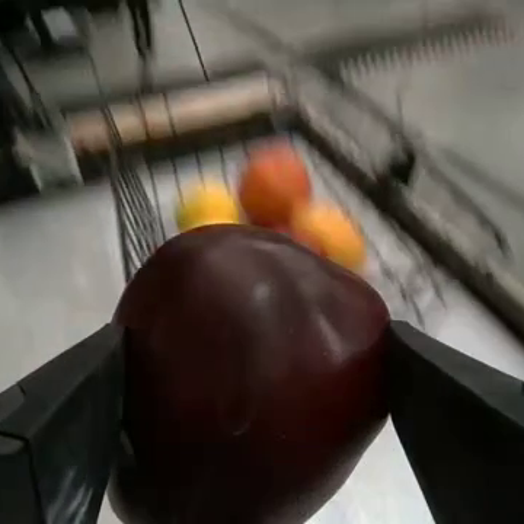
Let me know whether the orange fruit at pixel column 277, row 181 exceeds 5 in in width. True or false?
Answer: False
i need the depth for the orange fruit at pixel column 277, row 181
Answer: About 35.5 cm
